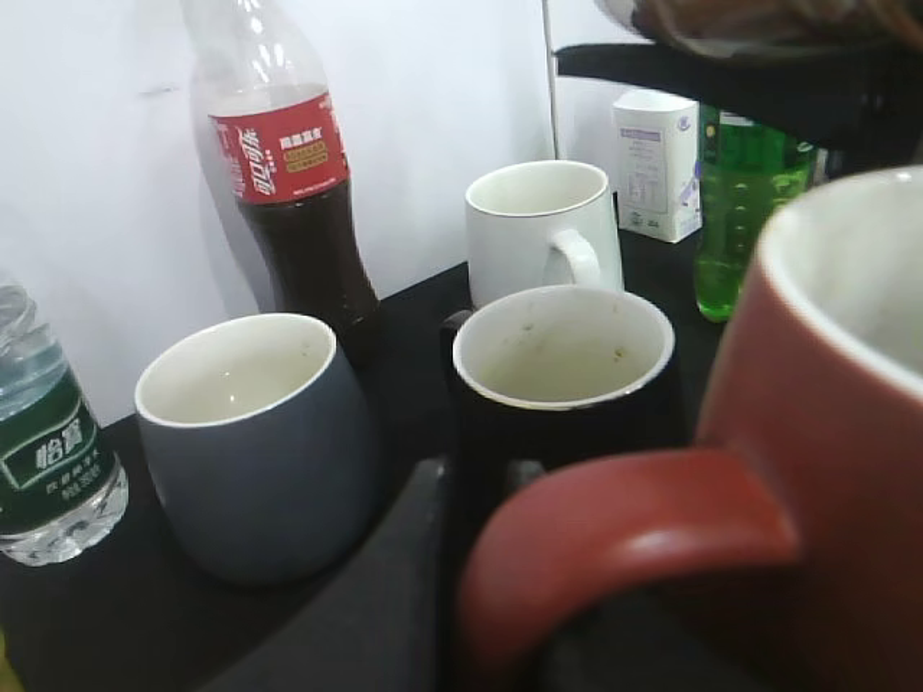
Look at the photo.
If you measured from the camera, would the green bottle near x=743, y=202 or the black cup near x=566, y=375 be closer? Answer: The black cup is the nearer one.
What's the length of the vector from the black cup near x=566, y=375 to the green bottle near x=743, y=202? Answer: It's about 14.0 centimeters.
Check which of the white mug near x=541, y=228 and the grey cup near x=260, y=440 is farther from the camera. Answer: I'd go with the white mug.
